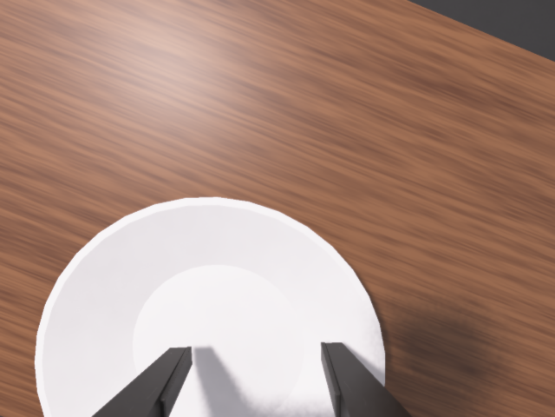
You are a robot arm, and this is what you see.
Straight-line distance, point x=199, y=196 to the plate located at x=208, y=301: 1.9 inches.
The real-world distance between point x=344, y=7 and point x=545, y=349 is approximately 7.4 inches.
The distance separating point x=11, y=115 and point x=1, y=115 is roughly 0.2 inches.
From the lens, point x=344, y=7 is about 5.6 inches away.
distance from point x=270, y=384 to point x=110, y=173 is roughly 4.9 inches
